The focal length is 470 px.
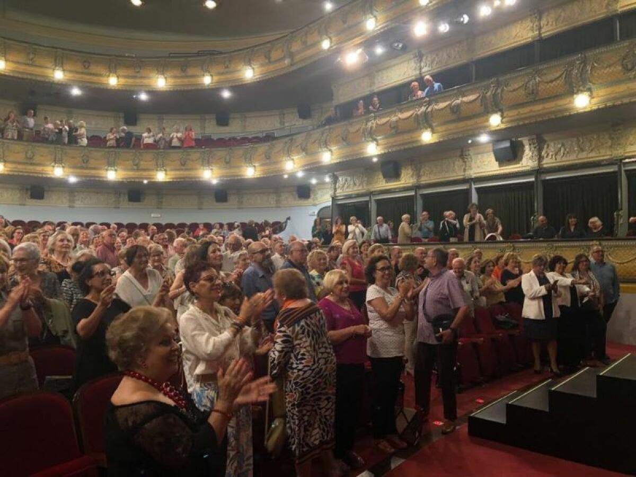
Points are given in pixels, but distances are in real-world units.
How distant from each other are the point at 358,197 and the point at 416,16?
5397 millimetres

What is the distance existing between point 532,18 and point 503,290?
791cm

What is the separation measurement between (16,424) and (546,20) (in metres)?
12.3

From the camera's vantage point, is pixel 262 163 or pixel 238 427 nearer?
pixel 238 427

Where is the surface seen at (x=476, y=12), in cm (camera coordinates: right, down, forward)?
(378, -540, 1112)

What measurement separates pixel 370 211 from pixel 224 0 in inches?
333

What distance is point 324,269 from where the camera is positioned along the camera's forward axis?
443 cm

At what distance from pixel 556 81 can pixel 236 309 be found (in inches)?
339

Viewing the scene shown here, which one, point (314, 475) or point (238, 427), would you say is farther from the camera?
point (314, 475)

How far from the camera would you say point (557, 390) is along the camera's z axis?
3428 millimetres

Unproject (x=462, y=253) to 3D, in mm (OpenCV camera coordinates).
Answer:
(2891, 301, 9289)

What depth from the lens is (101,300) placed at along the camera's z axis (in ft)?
7.97

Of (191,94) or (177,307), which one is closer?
(177,307)

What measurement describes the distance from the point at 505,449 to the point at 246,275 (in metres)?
2.45

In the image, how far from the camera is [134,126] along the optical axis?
61.0 feet

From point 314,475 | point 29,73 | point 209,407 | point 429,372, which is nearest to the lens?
point 209,407

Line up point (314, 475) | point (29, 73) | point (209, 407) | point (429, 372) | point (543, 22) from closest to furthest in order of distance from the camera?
point (209, 407) < point (314, 475) < point (429, 372) < point (543, 22) < point (29, 73)

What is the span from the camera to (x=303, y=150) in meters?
14.1

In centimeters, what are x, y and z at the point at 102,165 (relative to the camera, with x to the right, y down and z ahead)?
(-717, -244, 1550)

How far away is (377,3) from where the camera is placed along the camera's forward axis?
39.1 ft

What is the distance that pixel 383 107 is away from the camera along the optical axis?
44.6 feet

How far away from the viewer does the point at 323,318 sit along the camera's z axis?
2666 millimetres

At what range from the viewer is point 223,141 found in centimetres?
1723
